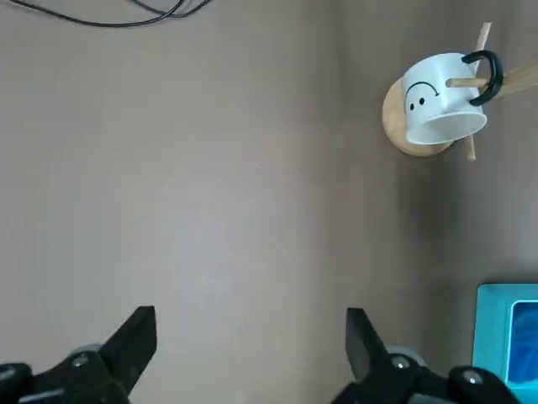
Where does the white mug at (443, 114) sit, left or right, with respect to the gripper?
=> right
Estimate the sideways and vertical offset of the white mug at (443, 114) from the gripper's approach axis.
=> 20.9 centimeters to the right, 13.0 centimeters up
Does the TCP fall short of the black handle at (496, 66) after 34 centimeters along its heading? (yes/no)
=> no
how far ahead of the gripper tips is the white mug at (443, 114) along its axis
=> 24.9 centimeters
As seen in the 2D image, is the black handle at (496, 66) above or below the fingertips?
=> above
